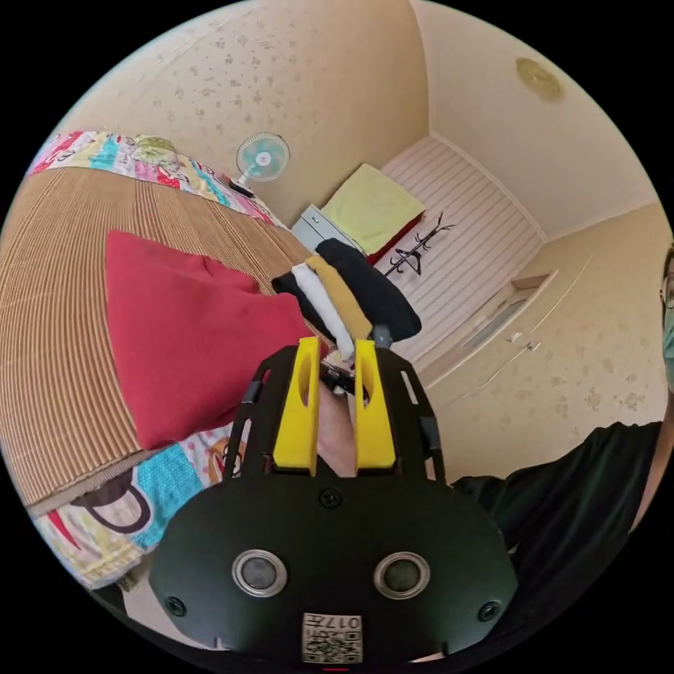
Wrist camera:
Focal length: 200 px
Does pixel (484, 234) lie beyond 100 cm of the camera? yes
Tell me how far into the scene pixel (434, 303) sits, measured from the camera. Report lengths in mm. I'd say 2656 mm.
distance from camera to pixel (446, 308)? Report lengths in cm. 261.7 cm, roughly.
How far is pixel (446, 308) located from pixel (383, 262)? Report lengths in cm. Estimated: 113.1 cm.
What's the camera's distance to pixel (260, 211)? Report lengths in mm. It's about 1260 mm away.
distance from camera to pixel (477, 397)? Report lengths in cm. Approximately 121.8 cm.
